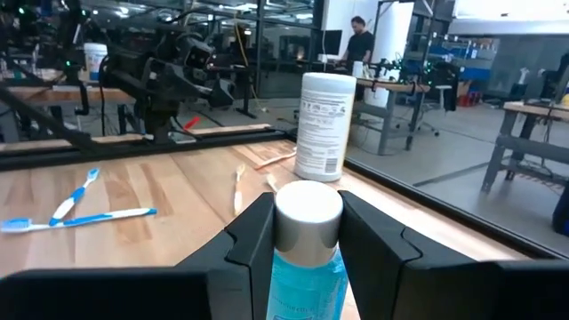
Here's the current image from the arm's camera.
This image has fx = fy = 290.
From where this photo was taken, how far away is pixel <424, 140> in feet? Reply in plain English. That's 13.6 feet.
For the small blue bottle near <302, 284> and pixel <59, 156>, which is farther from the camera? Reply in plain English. Pixel <59, 156> sits farther back.
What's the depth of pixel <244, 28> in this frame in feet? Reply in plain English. That's 16.1 feet.
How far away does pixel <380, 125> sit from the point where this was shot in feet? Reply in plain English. Approximately 11.8 feet.
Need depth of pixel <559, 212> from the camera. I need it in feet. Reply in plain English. It's roughly 7.4 feet from the lens.
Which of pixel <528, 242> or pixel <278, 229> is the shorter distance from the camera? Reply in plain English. The nearer one is pixel <278, 229>.
